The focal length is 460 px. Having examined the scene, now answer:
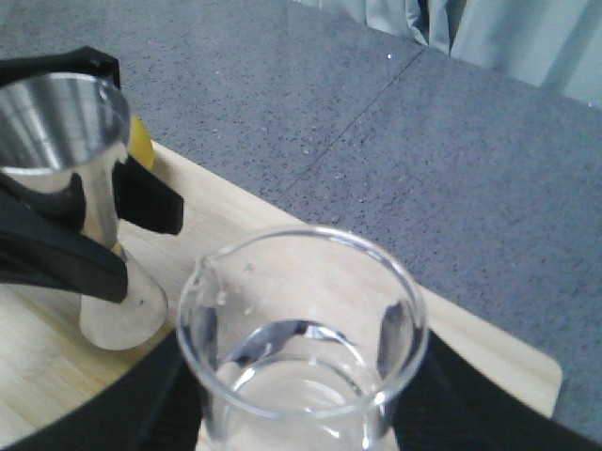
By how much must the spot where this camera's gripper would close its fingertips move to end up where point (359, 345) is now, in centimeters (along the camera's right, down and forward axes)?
(1.4, 0.3, 0.7)

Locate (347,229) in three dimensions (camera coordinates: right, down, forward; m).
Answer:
(0.032, 0.011, 0.346)

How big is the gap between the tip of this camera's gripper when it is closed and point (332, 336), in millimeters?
12

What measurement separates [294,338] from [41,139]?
0.342 ft

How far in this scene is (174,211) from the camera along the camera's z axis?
17.9 cm

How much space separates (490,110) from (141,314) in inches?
15.72

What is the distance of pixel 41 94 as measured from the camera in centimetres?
15.0

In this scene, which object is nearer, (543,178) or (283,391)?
(283,391)

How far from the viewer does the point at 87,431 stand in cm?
6.6

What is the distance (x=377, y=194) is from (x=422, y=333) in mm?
284

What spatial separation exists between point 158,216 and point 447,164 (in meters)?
0.29

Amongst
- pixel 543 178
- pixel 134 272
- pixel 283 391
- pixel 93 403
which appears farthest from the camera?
pixel 543 178

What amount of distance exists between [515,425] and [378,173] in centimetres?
33.3

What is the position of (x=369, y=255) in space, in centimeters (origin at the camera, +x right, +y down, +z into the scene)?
(1.5, 0.9, 10.4)

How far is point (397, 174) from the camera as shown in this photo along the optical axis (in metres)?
0.39

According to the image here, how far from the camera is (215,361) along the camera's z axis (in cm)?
10.8

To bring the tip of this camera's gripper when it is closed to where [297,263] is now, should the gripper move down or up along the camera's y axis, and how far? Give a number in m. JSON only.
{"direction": "up", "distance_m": 0.020}

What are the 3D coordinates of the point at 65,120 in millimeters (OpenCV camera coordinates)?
(-79, -31, 154)

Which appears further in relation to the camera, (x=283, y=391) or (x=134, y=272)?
(x=134, y=272)

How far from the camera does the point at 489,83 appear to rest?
505 millimetres

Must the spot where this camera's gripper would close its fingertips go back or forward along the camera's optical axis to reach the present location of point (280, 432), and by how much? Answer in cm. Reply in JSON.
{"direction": "back", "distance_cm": 4.0}

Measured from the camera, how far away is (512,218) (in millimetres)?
370

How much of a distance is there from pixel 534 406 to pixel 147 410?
240 millimetres

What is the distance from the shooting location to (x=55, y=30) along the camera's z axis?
0.50 m

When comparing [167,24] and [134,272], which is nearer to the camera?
[134,272]

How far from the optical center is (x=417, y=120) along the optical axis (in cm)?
44.8

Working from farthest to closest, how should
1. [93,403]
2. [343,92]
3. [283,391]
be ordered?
[343,92], [283,391], [93,403]
